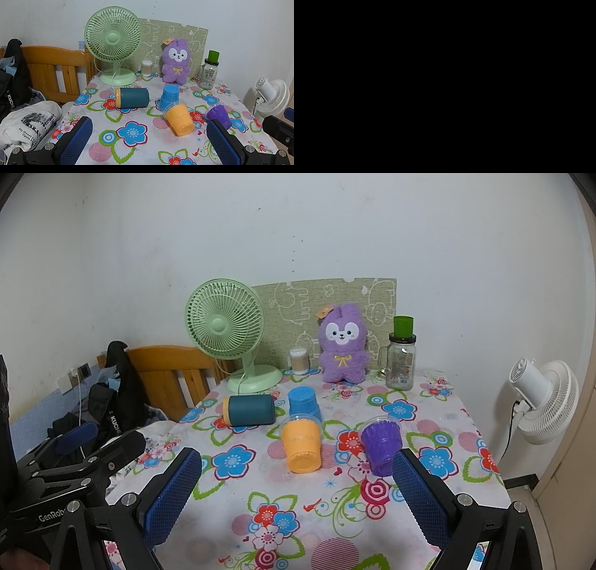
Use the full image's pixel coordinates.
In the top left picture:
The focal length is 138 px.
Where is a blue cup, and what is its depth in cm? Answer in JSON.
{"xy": [169, 97], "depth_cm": 42.1}
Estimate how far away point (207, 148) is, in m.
0.31
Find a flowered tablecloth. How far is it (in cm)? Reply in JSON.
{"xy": [138, 163], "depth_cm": 26.4}
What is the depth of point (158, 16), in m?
0.63
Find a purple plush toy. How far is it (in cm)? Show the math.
Location: (176, 64)
Edges: (162, 61), (189, 61)
Apparent size = 189 - 162 = 27 px
Physical size ≈ 12.8 cm
Depth = focal length · physical size / apparent size = 138 · 12.8 / 27 = 65.4 cm
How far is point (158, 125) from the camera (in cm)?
38.6
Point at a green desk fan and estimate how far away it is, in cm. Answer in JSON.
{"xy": [114, 45], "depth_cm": 46.8}
